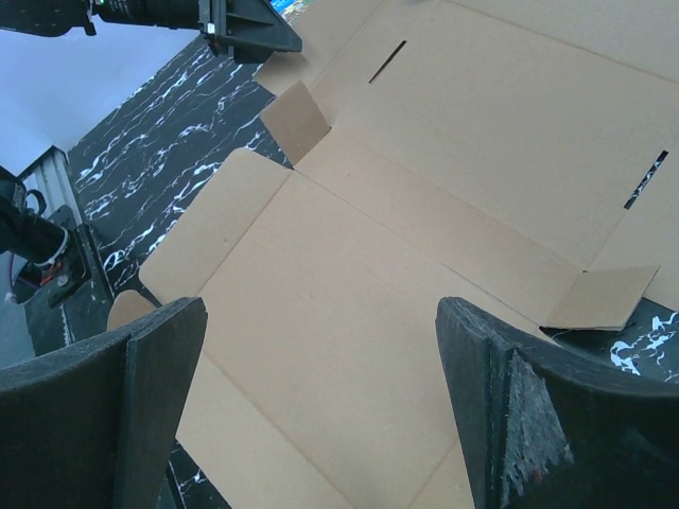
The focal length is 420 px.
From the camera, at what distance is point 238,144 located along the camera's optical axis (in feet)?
1.872

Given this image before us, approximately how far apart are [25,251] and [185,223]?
1.115 ft

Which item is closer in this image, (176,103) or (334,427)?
(334,427)

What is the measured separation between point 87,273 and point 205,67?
1.313 feet

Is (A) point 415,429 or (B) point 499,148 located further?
(B) point 499,148

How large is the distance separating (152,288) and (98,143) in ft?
1.685

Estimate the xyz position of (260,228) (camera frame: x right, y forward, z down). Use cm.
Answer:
(-7.5, 39.5, -2.8)

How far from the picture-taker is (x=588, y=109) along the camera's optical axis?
35.3 cm

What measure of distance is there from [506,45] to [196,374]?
0.415 m

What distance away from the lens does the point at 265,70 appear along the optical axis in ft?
1.493

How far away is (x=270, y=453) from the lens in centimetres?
32.0

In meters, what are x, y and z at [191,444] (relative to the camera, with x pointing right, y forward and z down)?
(-0.119, 0.332, 0.149)

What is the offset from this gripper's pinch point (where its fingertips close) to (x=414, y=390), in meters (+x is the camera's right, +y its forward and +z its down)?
(0.063, 0.160, 0.082)

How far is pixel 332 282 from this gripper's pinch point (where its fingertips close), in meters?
0.217

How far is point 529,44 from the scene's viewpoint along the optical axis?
15.23 inches

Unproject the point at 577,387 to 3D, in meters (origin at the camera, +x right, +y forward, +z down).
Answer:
(0.038, 0.067, 0.021)

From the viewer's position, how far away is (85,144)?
770 millimetres

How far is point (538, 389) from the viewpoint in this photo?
0.079 m

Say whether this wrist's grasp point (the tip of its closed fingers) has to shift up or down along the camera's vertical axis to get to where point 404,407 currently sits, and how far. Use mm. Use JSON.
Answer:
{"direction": "down", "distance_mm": 94}

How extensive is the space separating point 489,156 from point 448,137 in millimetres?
41

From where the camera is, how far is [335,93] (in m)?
0.431

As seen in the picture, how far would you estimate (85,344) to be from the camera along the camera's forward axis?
9.7 centimetres

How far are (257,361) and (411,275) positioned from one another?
0.149 meters

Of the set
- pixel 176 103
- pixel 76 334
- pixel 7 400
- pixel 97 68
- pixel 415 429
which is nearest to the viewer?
pixel 7 400

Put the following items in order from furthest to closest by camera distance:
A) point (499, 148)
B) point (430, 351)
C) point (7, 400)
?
point (499, 148), point (430, 351), point (7, 400)

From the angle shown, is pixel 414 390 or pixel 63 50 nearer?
pixel 414 390

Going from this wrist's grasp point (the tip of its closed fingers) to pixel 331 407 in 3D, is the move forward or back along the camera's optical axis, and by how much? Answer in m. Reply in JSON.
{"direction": "forward", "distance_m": 0.175}
